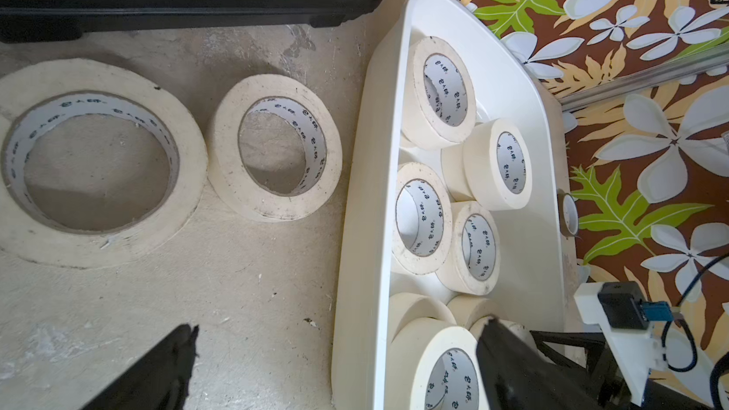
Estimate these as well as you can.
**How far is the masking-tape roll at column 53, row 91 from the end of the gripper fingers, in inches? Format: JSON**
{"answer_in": 8.0}

